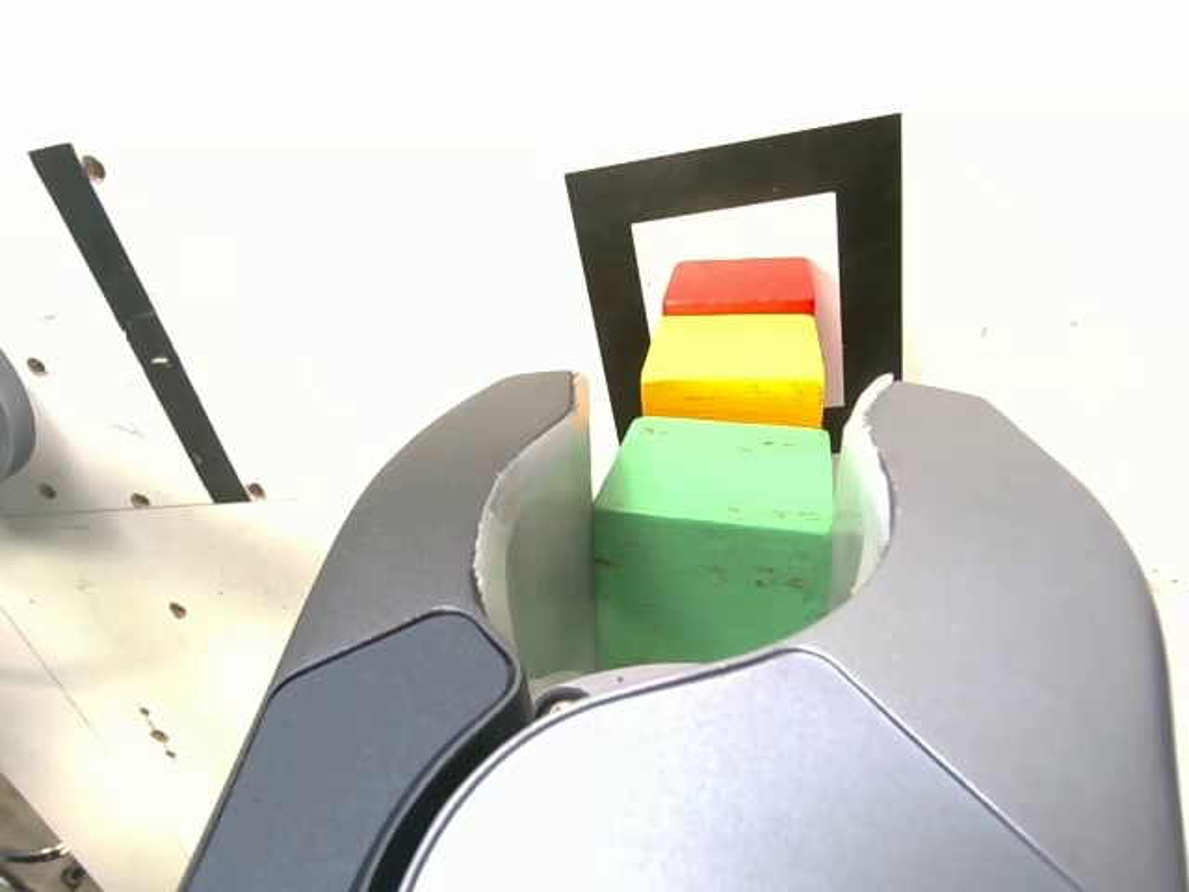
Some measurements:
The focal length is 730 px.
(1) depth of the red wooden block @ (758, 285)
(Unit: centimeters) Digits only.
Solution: 20.4
